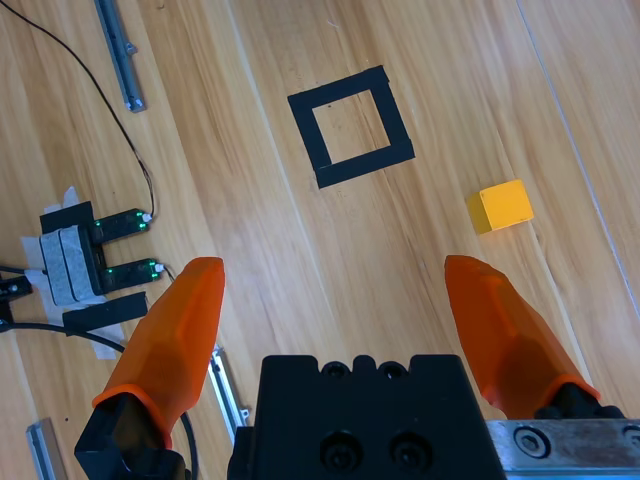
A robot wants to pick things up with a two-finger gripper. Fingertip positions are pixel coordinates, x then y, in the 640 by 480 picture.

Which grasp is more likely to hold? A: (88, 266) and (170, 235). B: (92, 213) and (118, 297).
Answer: B

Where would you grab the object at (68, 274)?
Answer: [[97, 213], [119, 299]]

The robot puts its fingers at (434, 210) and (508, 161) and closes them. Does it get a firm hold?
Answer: No

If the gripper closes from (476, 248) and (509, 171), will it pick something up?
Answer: Yes

